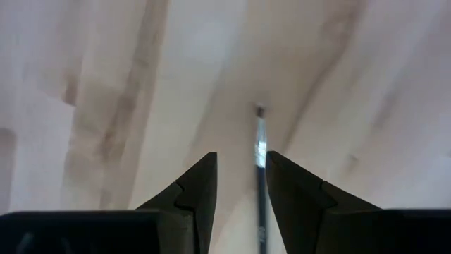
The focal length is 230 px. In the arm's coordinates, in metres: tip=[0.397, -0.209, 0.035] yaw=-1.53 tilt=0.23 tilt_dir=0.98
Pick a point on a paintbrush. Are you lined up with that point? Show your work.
Paintbrush: pixel (260, 159)
Spot straight below the gripper: (253, 141)
Offset right in the image ≈ 0.005 m
Offset up in the image ≈ -0.012 m
Image right, in the arm's axes = (cos(yaw), sin(yaw)) = (cos(-1.53), sin(-1.53)) = (0.041, -0.999)
Image up, in the arm's axes = (-sin(yaw), cos(yaw)) = (0.999, 0.041)
Move = offset right · image right + offset up · image up = 0.005 · (0.041, -0.999) + (-0.012) · (0.999, 0.041) = (-0.012, -0.005) m
Target = tip + move = (0.397, -0.209) + (-0.012, -0.005) = (0.385, -0.214) m
Distance to move = √((-0.012)² + (-0.005)²) = 0.013 m
Lined up (within 0.02 m)? 0.013 < 0.02, so yes
